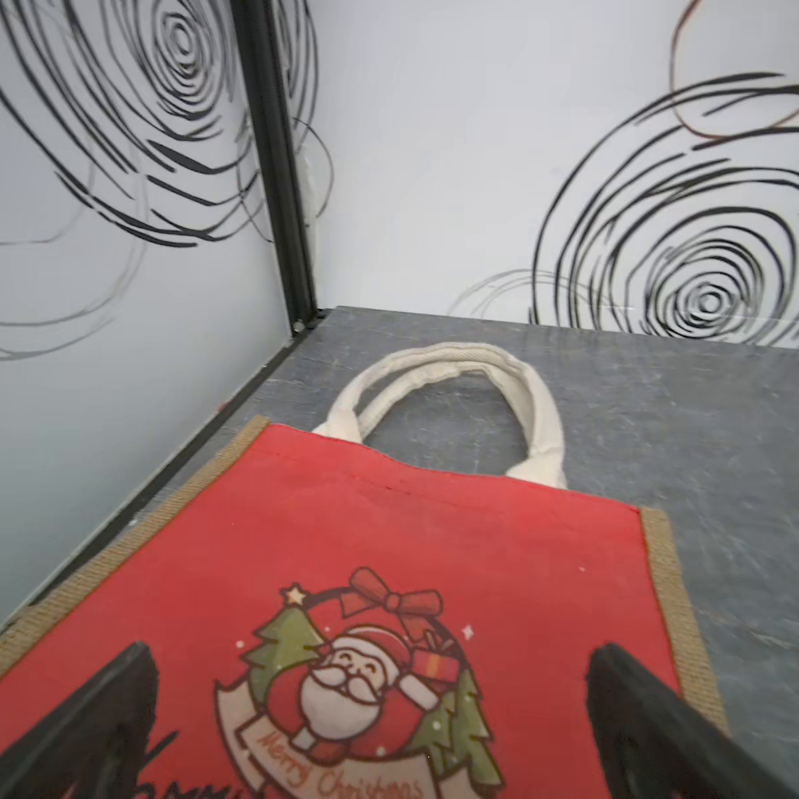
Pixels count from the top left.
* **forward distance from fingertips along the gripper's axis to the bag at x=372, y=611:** 7 centimetres
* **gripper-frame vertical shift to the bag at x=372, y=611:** down by 8 centimetres
